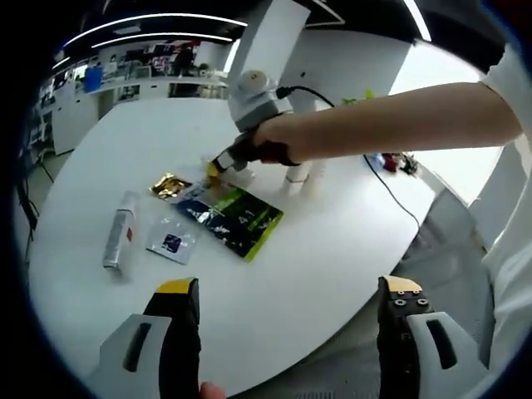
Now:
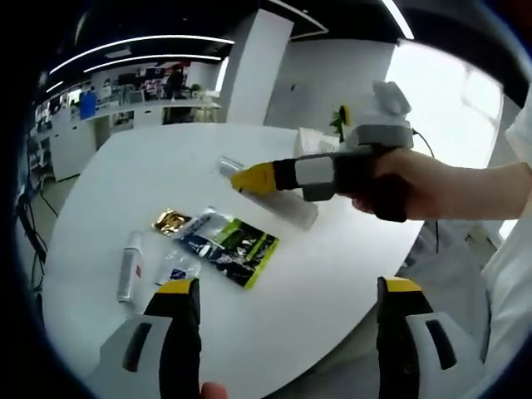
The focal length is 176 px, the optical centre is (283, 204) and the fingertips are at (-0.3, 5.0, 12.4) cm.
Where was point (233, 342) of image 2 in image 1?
[230, 319]
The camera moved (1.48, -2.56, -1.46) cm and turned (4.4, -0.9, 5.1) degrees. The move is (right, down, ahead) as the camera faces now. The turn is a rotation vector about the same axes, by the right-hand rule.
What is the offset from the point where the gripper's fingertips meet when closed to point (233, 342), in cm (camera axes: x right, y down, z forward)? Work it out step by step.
Match in image 1: (230, 319)
Lens distortion: too large to triangulate
Depth by eye ≈ 15.3 cm
Right of the camera ≈ -5.8 cm
Down from the camera ≈ 16.0 cm
From the fingertips = (right, down, depth) − fingertips = (-5.8, 16.0, 15.3) − (-0.3, 5.0, 12.4) = (-5.5, 11.0, 2.9) cm
Would closing now pinch that exact spot? no
